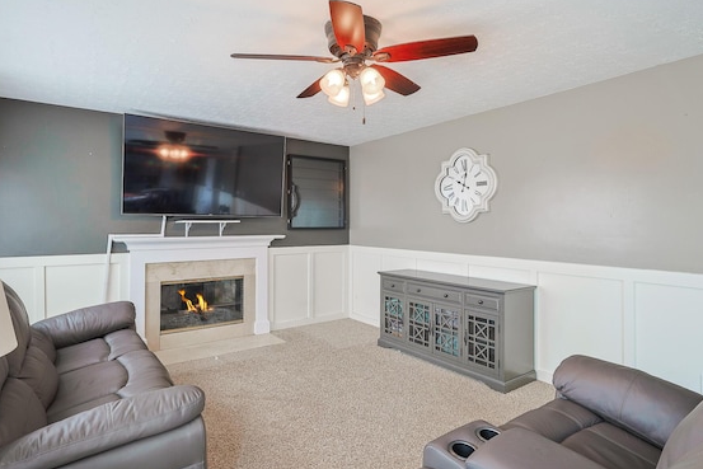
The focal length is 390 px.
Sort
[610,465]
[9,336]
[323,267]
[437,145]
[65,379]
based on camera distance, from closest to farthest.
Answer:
1. [9,336]
2. [610,465]
3. [65,379]
4. [437,145]
5. [323,267]

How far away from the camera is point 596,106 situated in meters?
2.95

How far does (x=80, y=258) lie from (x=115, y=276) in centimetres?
34

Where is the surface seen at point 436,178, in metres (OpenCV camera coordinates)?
(0.92, -0.60, 4.21)

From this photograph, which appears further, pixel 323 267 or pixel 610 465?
pixel 323 267

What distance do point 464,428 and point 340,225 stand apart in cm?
404

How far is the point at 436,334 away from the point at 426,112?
2.10 m

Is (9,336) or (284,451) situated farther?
(284,451)

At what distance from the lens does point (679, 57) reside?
2.51 m

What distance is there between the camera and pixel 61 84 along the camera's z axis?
304 centimetres

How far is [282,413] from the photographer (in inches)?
108

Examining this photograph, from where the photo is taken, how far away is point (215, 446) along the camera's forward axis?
235 cm

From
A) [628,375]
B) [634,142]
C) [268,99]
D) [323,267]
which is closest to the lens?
[628,375]

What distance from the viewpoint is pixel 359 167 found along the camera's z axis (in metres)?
5.34

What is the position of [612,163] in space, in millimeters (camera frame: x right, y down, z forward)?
(1927, -528, 2891)

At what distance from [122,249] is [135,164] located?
887 mm

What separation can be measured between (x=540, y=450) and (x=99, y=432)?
150 cm

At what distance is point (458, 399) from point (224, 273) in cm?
285

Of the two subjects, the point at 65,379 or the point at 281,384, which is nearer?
the point at 65,379

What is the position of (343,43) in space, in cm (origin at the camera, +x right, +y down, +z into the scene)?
(-3, -87, 176)

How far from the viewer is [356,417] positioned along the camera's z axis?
270cm

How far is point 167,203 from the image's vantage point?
3891 mm

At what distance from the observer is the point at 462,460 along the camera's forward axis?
52.1 inches
